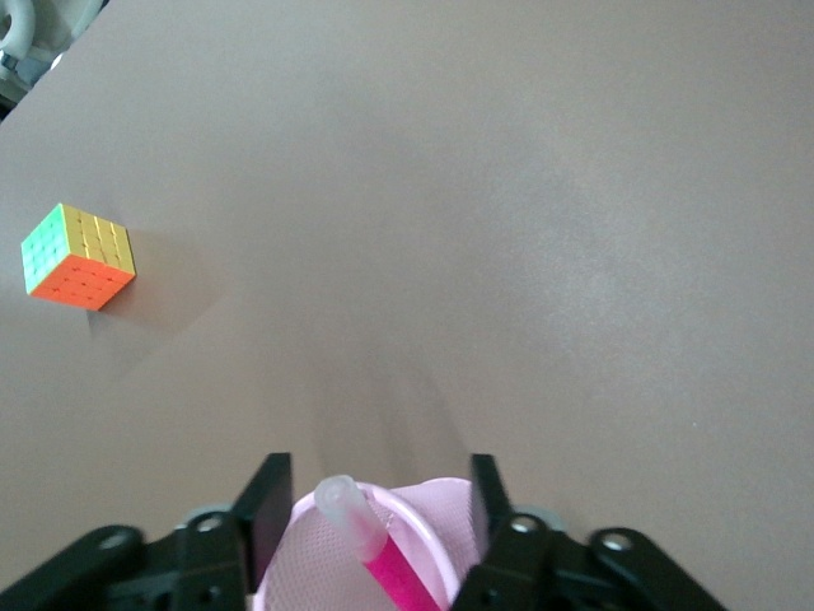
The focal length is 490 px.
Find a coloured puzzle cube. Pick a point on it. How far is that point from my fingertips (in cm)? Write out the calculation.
Where the fingertips would meet: pixel (380, 497), depth ≈ 16.4 cm
Coloured puzzle cube: pixel (78, 260), depth ≈ 39.7 cm
Ahead = object depth - fingertip depth = 39.7 - 16.4 = 23.3 cm
Right of the fingertips ≈ -26.0 cm
Down from the fingertips ≈ -10.3 cm
Distance = √(ahead² + right² + down²) = √(23.3² + (-26.0)² + (-10.3)²) = 36.4 cm
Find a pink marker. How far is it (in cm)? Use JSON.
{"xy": [337, 495], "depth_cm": 14.7}
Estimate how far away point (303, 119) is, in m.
0.38
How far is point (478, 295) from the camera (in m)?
0.28
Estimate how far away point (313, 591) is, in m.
0.19
